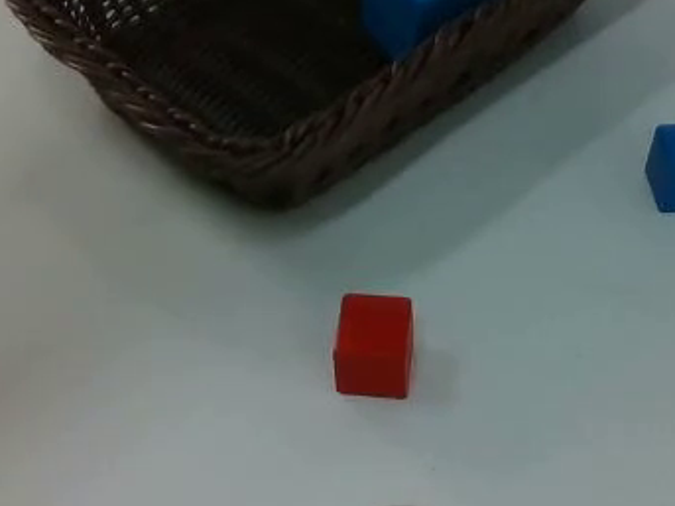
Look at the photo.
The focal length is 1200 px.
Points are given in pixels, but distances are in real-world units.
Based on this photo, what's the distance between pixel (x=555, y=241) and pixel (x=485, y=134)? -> 3.0 inches
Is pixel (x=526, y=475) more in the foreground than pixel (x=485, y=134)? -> yep
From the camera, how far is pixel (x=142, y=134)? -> Looks like 23.1 inches.
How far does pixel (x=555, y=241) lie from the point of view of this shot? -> Around 21.0 inches.
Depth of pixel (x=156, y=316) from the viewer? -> Somewhere near 20.1 inches.
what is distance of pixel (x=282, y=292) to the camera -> Depth: 20.4 inches.
